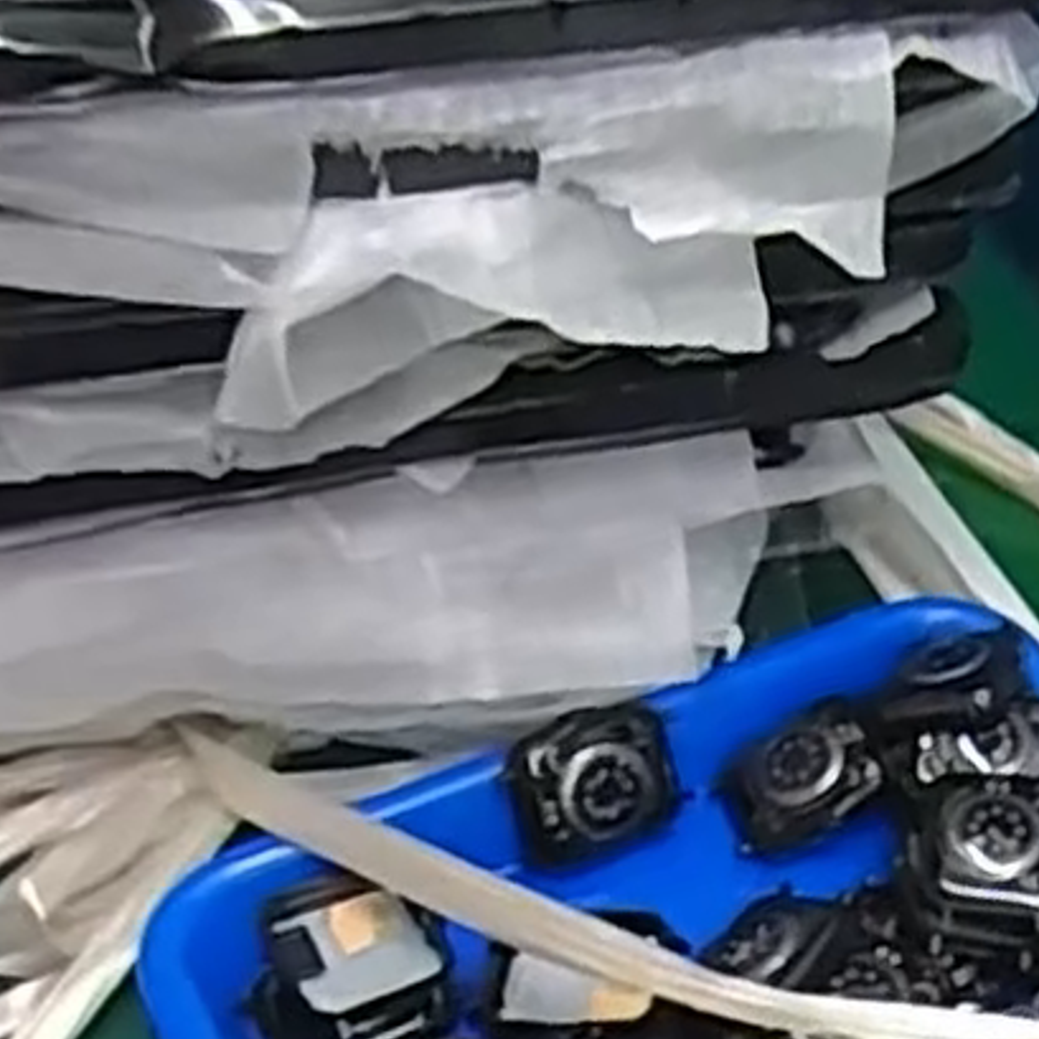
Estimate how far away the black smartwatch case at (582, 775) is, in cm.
44.8
